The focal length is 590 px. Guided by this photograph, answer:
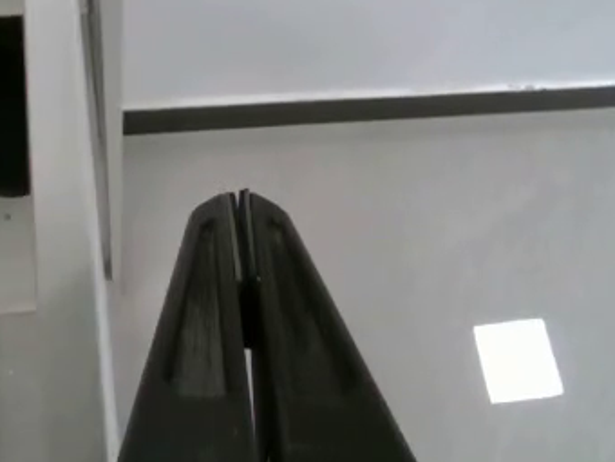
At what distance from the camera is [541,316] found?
1156 mm

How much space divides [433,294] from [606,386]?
1.135ft

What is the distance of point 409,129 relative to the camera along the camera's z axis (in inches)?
46.29

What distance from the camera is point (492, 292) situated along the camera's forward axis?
1143 millimetres

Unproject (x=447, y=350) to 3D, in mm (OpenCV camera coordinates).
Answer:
(237, 209, 1087)

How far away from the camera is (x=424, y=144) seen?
118.0 cm

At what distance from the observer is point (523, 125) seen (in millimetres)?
1247

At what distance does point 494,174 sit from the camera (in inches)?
47.55

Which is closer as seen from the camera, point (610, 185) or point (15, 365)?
point (15, 365)

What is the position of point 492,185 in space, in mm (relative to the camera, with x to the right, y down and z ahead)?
(341, -85, 1201)

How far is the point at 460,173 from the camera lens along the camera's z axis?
1.190 meters

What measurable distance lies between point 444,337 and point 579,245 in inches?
13.26

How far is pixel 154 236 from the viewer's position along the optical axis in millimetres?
998

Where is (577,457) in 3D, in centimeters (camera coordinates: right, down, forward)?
(45.3, 38.8, 109.8)

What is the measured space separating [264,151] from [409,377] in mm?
471

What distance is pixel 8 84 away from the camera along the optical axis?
0.590 meters

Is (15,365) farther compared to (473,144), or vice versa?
(473,144)

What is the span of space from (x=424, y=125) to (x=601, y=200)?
0.374 metres

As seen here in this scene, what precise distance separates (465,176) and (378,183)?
0.566ft

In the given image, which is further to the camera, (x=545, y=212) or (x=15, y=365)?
(x=545, y=212)

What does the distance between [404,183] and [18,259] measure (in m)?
0.702
